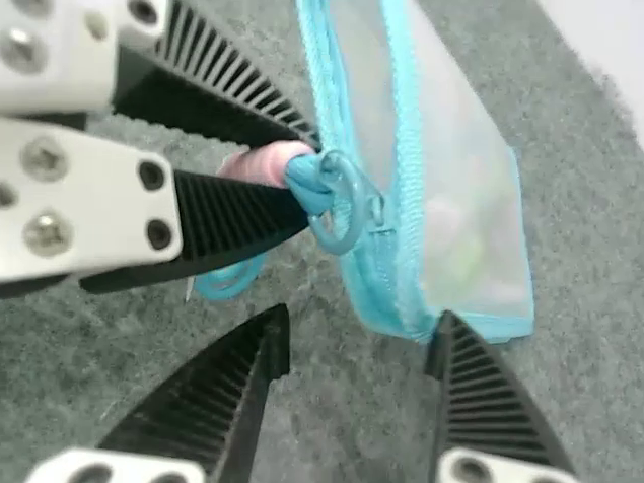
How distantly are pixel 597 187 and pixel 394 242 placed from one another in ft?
0.909

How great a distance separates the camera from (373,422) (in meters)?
0.228

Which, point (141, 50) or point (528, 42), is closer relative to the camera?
point (141, 50)

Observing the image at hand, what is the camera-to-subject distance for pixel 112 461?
2.71 inches

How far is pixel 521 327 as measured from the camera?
0.270 m

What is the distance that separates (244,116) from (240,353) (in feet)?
0.219

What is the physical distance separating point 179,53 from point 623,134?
37.8 cm

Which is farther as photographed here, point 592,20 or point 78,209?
point 592,20

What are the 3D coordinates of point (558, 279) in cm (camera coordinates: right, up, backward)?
(15.3, -2.5, -29.5)

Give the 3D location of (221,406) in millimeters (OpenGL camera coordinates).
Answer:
(-19, -31, -88)

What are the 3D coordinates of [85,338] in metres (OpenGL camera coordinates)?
(-0.104, -0.042, -0.203)

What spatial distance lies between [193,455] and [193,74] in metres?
0.086

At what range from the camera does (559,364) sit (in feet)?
0.898

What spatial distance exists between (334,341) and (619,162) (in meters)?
0.277

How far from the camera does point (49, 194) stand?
7.4 cm

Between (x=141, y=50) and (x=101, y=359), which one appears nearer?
(x=141, y=50)

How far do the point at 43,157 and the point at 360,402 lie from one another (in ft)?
0.628

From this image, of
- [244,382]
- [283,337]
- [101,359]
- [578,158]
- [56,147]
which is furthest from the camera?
[578,158]

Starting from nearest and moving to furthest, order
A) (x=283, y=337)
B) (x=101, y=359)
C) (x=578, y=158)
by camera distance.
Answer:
(x=283, y=337)
(x=101, y=359)
(x=578, y=158)

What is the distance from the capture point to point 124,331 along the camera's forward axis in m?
0.209

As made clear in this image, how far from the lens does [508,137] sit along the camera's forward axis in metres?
0.322

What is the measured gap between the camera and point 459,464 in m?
0.074

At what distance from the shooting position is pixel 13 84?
6.9 centimetres
